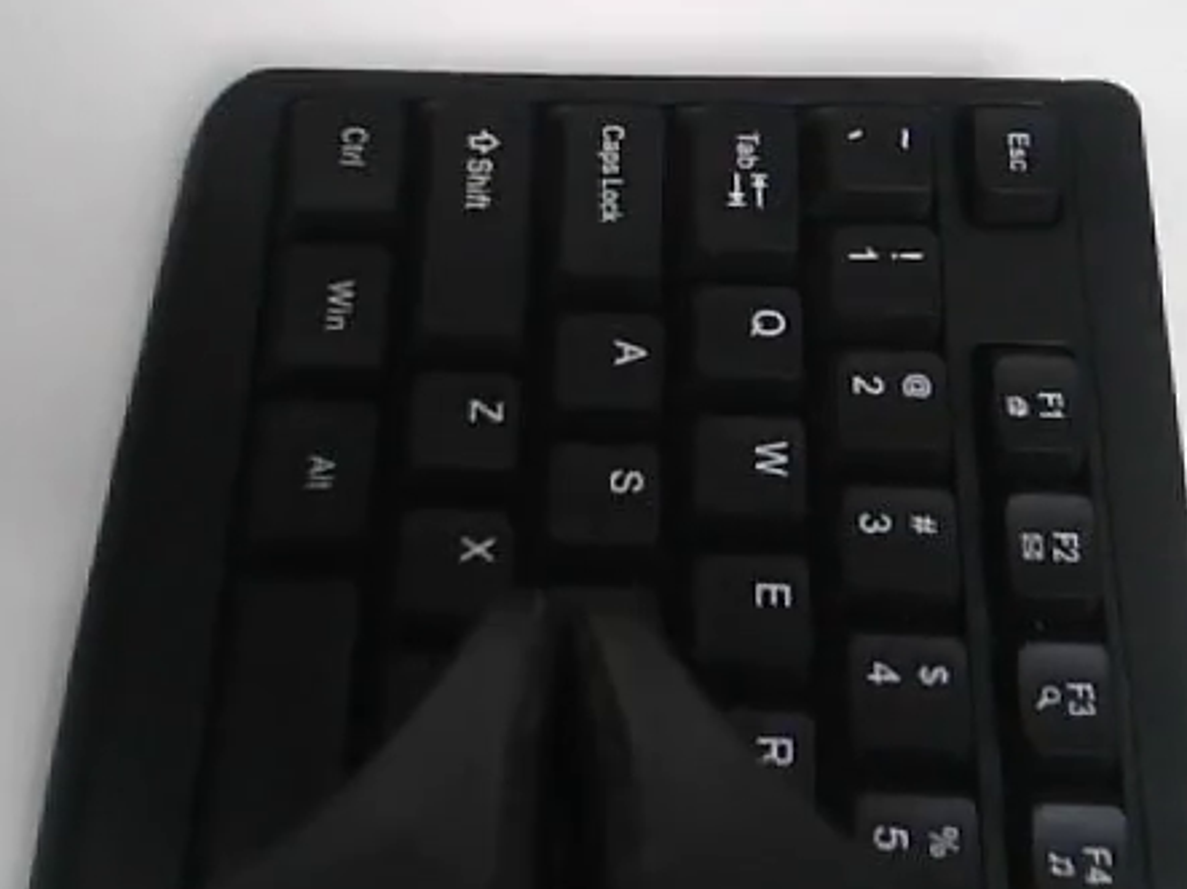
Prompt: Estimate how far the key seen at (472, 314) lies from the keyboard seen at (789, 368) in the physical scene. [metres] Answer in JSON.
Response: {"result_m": 0.043}

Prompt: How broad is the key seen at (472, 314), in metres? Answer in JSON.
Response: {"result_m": 0.015}

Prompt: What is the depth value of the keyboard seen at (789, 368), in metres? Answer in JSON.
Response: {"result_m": 0.177}

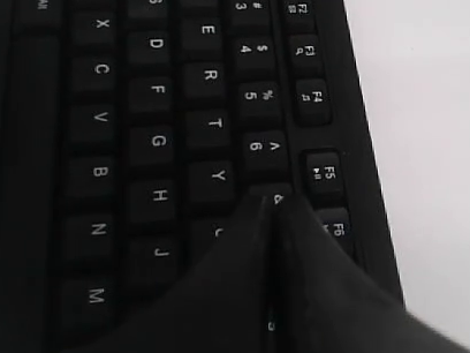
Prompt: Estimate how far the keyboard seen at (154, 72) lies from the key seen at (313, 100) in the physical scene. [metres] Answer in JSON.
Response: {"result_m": 0.058}

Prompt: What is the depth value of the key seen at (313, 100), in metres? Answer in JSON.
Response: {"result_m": 0.200}

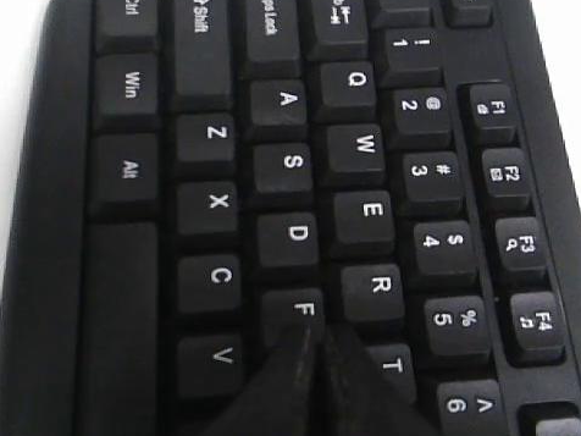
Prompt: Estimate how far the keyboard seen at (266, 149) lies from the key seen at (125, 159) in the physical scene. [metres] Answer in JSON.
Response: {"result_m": 0.035}

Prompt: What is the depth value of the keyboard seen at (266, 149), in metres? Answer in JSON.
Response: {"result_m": 0.152}

